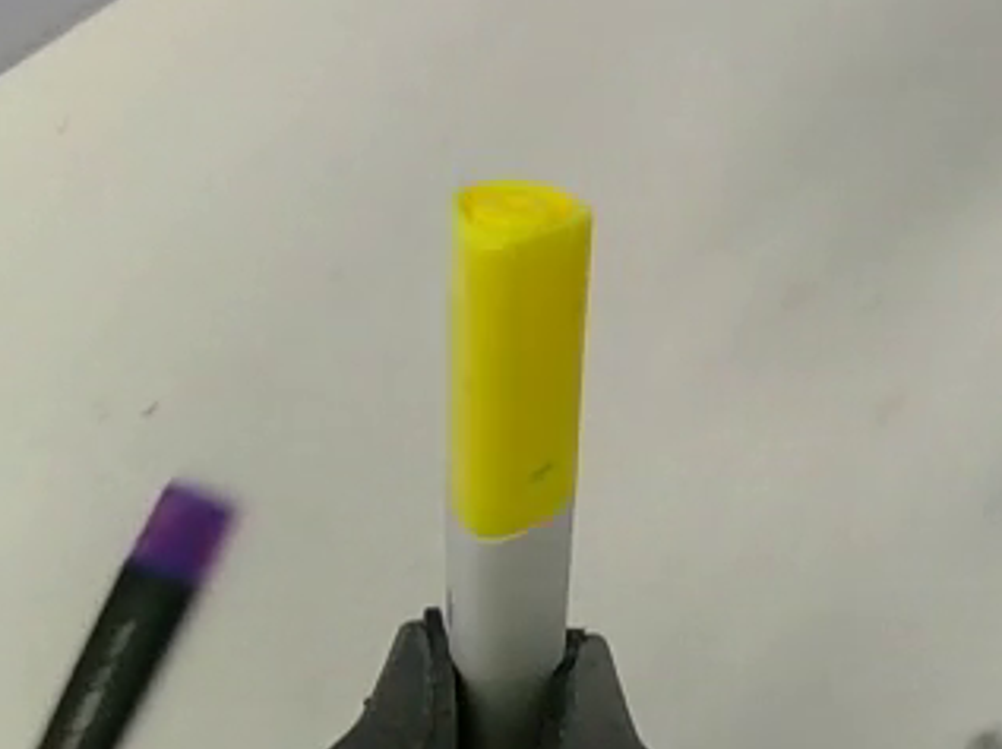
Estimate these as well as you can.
Q: What's the minimum gripper opening that fits around the yellow cap at pixel (519, 235)?
A: about 10mm
